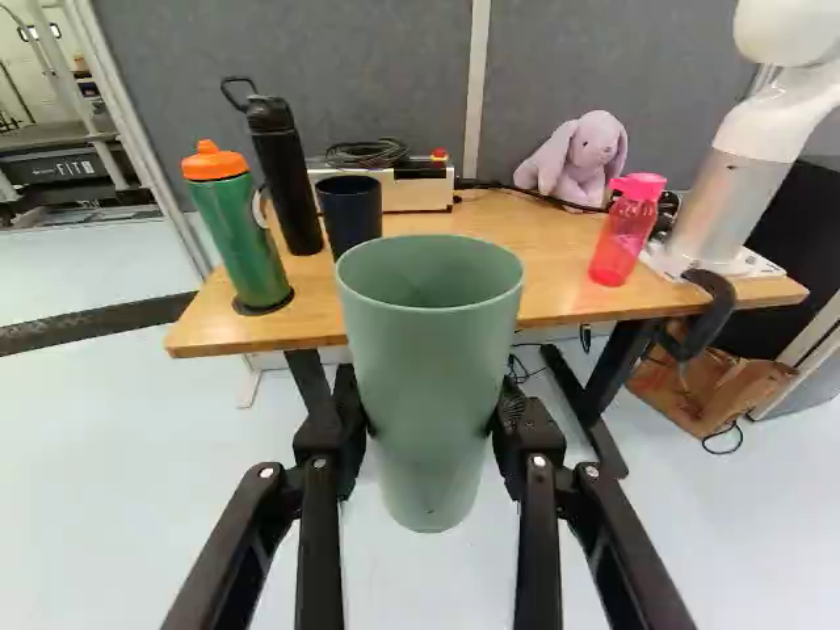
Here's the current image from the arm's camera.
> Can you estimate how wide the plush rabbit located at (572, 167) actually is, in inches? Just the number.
7.9
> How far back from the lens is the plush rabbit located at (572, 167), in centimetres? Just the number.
75.5
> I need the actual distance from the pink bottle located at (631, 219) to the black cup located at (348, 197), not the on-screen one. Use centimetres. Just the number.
41.5
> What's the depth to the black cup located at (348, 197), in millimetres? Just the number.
390
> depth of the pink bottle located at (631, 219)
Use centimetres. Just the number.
47.2
